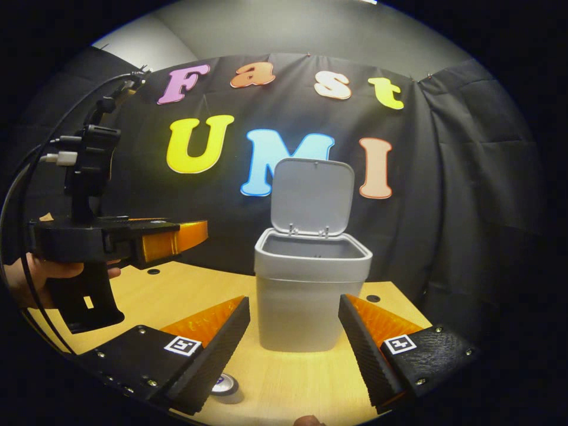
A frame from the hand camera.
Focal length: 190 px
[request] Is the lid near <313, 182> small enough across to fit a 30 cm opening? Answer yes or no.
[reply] Yes
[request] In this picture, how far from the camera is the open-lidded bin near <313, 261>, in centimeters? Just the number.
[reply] 25
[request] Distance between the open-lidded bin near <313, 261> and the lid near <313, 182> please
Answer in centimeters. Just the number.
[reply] 24
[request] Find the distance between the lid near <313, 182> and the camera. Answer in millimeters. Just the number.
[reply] 427
